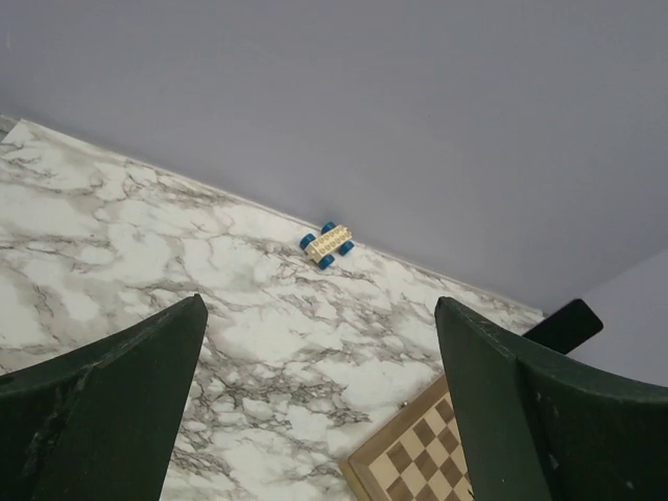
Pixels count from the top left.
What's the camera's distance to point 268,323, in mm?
Around 571 mm.
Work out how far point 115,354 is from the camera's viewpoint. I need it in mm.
Around 92 mm.
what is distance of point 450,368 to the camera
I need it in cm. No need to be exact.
Around 13 cm.
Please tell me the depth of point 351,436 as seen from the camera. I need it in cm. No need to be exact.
Around 53 cm.
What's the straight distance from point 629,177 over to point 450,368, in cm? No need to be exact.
Around 76 cm.
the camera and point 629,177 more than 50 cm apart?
Yes.
